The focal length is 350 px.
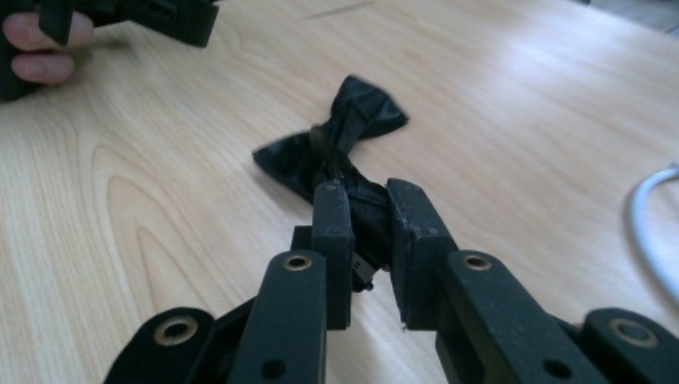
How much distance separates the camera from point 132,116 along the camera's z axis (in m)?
0.21

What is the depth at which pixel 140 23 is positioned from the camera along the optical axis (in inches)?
6.39

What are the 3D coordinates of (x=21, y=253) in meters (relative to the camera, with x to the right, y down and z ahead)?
(-0.132, 0.026, 0.144)

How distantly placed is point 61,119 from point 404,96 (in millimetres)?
210

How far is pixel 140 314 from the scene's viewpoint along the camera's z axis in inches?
5.14

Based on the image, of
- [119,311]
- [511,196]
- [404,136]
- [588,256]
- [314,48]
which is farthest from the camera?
[314,48]

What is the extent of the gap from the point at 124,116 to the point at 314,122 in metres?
0.11

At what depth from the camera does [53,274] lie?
13.9 cm

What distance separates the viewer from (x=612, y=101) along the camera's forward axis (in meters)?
0.25

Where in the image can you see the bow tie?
(345, 136)

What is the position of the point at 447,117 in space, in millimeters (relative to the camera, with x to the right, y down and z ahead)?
(70, -47, 222)

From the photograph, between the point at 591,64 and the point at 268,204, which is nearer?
the point at 268,204

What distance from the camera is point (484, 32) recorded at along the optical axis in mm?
308

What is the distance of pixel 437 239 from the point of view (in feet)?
0.25

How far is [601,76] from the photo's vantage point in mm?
269

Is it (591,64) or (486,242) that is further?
(591,64)

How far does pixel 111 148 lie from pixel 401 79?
188mm

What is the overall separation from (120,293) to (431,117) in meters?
0.19
